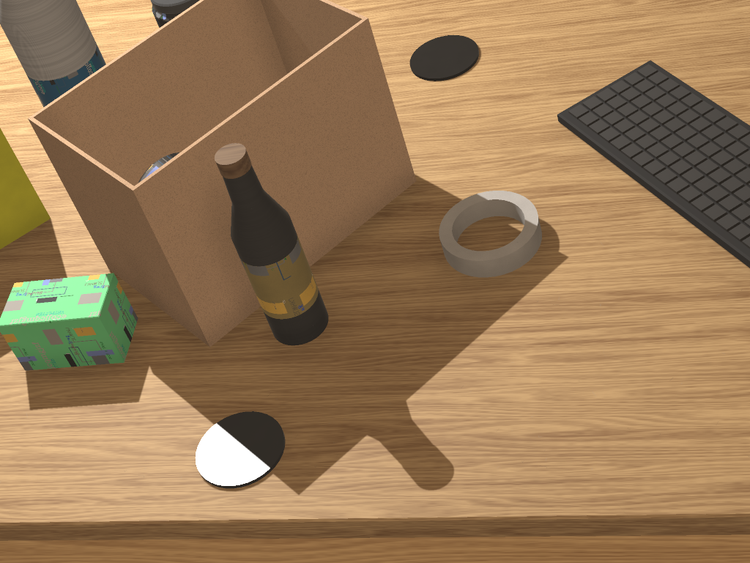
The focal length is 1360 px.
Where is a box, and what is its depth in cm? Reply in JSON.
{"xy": [68, 322], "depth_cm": 137.9}
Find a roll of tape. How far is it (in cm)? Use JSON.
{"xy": [497, 256], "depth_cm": 135.8}
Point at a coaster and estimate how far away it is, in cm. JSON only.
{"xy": [444, 58], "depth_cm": 164.9}
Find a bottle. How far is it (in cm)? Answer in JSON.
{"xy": [271, 253], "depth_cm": 128.5}
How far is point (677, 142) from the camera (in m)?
1.42
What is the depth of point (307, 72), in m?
1.33
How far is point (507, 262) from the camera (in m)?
1.36
